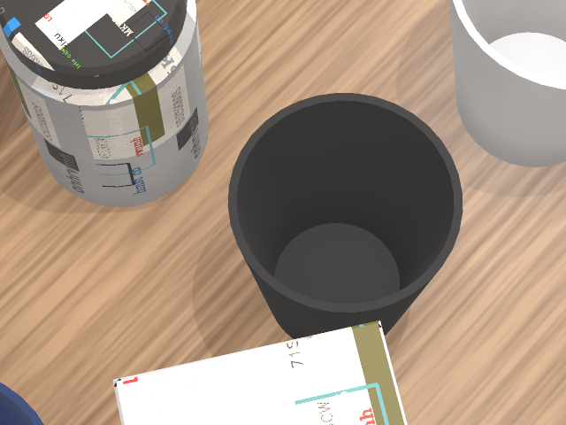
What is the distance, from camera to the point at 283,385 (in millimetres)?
384

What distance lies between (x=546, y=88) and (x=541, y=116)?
0.101 ft

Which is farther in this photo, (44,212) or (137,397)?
(44,212)

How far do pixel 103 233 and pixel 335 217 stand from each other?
3.70 inches

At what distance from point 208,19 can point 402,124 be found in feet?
0.481

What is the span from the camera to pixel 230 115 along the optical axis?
64.2 centimetres

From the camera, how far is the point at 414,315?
61.2 cm

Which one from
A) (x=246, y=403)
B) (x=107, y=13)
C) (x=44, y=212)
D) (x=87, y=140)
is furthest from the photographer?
(x=44, y=212)

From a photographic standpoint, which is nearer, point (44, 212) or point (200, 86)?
point (200, 86)

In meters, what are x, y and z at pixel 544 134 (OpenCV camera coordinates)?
(0.099, -0.030, 0.587)

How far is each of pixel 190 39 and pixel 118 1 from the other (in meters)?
0.031

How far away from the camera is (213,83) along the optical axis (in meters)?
0.647

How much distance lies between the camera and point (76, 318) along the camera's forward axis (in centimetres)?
61.1

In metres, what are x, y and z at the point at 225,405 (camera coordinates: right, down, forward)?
(-0.014, 0.048, 0.383)

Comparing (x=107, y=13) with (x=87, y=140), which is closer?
(x=107, y=13)

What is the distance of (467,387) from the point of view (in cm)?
60.2

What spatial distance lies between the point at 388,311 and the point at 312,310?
0.028 m

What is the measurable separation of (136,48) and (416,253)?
5.46 inches

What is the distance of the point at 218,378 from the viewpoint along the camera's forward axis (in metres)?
0.385

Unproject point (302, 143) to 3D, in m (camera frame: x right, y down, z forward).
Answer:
(0.007, -0.025, 0.560)

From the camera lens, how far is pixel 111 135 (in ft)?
1.818

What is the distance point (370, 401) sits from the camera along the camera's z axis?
0.383 meters

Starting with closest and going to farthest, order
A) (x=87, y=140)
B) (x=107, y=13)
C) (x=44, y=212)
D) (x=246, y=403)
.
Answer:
(x=246, y=403) < (x=107, y=13) < (x=87, y=140) < (x=44, y=212)
